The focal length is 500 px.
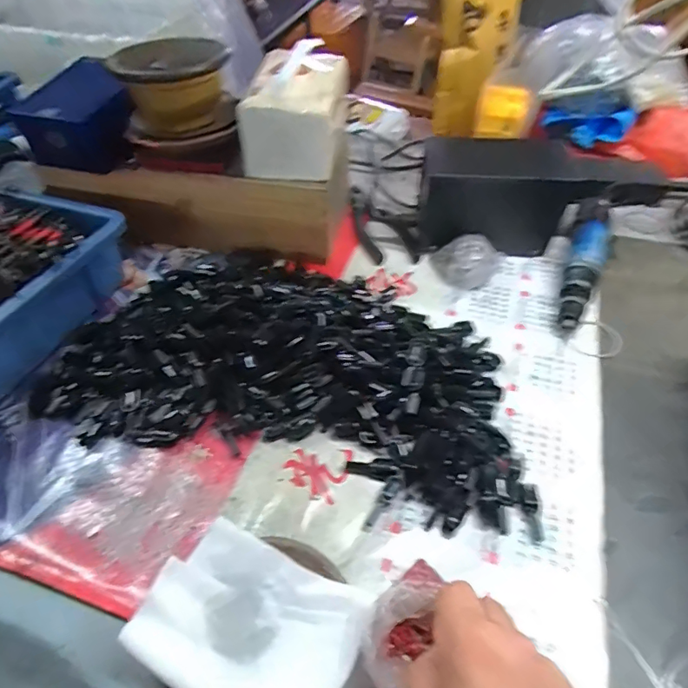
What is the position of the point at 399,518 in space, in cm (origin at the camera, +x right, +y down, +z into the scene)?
(4.1, 13.0, 37.6)

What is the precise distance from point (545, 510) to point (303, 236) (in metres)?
0.365

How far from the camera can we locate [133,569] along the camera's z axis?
1.148 feet

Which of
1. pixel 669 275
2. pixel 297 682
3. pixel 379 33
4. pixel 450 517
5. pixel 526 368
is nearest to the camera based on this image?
pixel 297 682

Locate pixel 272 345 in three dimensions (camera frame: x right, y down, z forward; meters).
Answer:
(-0.062, 0.001, 0.435)

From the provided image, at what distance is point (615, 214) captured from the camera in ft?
2.026

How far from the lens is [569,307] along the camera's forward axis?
19.71 inches

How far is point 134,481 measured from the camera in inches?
15.58

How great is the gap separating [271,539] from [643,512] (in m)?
0.276

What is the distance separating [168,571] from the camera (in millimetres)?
323

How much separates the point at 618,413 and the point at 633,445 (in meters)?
0.031

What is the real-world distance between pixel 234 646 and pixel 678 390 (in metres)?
0.425

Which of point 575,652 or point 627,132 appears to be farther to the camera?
point 627,132

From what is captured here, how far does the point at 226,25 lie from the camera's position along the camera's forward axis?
3.536 ft

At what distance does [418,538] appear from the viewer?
14.51 inches

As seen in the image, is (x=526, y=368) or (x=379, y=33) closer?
(x=526, y=368)

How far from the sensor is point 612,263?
1.876 ft

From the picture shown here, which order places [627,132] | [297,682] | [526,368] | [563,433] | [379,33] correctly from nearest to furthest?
[297,682] < [563,433] < [526,368] < [627,132] < [379,33]

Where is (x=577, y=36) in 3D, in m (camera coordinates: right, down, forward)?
(0.343, -0.452, 0.737)

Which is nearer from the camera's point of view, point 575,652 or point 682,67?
point 575,652

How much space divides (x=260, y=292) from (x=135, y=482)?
0.661ft

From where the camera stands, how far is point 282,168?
524 millimetres

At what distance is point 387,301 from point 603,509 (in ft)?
0.905
